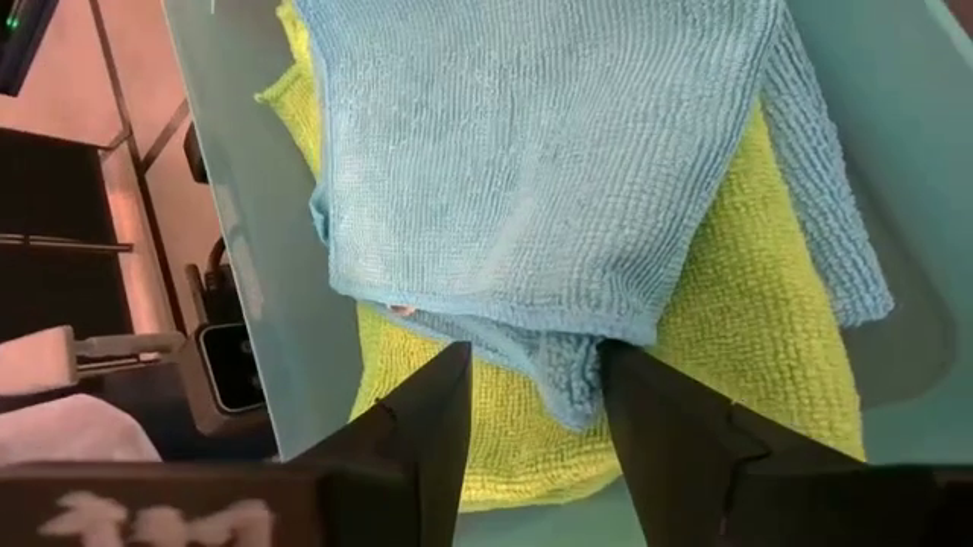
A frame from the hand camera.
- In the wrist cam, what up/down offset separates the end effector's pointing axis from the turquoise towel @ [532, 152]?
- Move 0.041 meters up.
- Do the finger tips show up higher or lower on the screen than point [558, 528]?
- The finger tips are higher in the photo.
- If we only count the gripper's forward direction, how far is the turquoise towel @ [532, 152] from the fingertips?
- 0.037 meters or so.
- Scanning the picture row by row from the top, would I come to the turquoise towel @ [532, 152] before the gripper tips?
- Yes.
